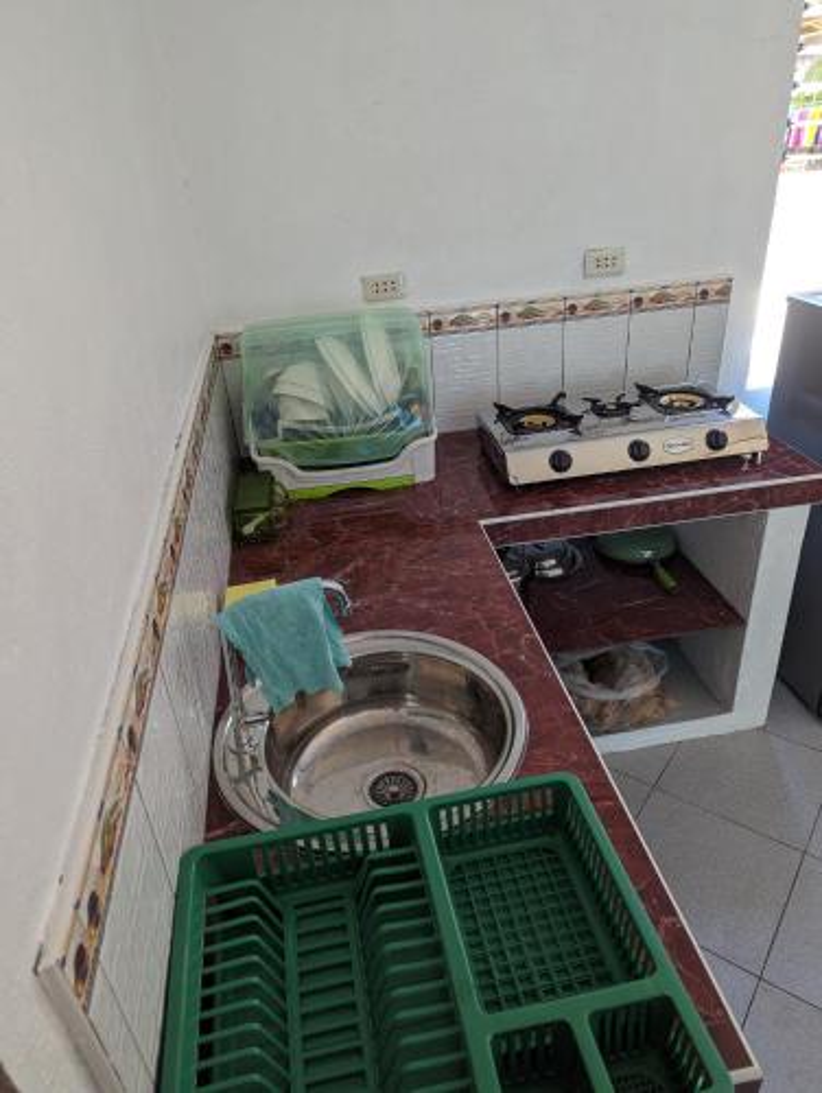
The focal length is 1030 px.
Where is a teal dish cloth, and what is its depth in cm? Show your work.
Position in the image: (287, 641)
Edges: (248, 597), (335, 689)
Size in the image = √((335 - 248)² + (689 - 597)²) = 127 px
True size ≈ 20.3 cm
Depth = focal length × true size / size in the image = 1030 × 20.3 / 127 = 164.6 cm
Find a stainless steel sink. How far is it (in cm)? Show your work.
Position in the image: (377, 733)
Edges: (217, 779), (517, 694)
Size in the image = √((517 - 217)² + (779 - 694)²) = 312 px
True size ≈ 55.0 cm
Depth = focal length × true size / size in the image = 1030 × 55.0 / 312 = 181.6 cm
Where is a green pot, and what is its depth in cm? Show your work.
Position in the image: (641, 551)
Edges: (597, 536), (674, 578)
Size in the image = √((674 - 597)² + (578 - 536)²) = 88 px
True size ≈ 22.2 cm
Depth = focal length × true size / size in the image = 1030 × 22.2 / 88 = 259.8 cm
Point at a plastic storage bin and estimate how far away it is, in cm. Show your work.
Position in the image: (339, 401)
Edges: (243, 388), (431, 412)
Size in the image = √((431 - 243)² + (412 - 388)²) = 190 px
True size ≈ 41.5 cm
Depth = focal length × true size / size in the image = 1030 × 41.5 / 190 = 225.0 cm
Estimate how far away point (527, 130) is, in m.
2.30
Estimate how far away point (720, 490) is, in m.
2.21
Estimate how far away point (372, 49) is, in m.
2.17
